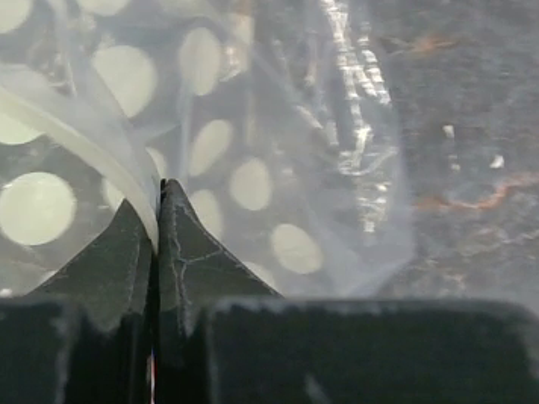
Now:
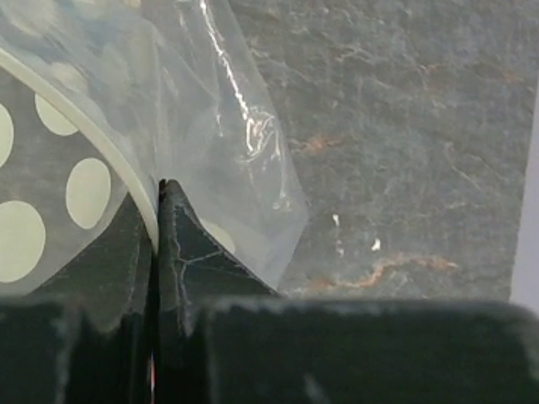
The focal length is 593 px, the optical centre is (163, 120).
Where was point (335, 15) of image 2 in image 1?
out of view
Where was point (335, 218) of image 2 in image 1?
[448, 129]
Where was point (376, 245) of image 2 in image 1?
[498, 162]
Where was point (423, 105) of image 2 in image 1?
out of view
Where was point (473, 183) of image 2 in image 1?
out of view
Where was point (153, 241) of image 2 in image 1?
on the gripper
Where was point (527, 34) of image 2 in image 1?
out of view
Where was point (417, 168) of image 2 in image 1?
out of view
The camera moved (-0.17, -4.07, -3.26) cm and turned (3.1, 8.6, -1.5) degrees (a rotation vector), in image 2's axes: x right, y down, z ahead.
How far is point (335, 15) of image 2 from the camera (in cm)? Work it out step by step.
In image 1: out of view, so can't triangulate
Depth by eye ≈ 45.5 cm
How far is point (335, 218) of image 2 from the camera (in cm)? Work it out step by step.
In image 1: (448, 129)
Lens distortion: small
Without the rotation = (448, 129) rotated by (-3.1, -8.6, 1.5) degrees = (345, 166)
Disparity in y = 166 - 218 = -52 px
Pixels from centre = 166 - 120 = 46 px
Depth = (focal length × move down - pixels from centre × move ahead) / disparity = (593 × (-4.07) - 46 × (-3.26)) / (-52) = (-2413.51 - (-149.96)) / (-52) = -2263.55 / (-52) = 43.5 cm
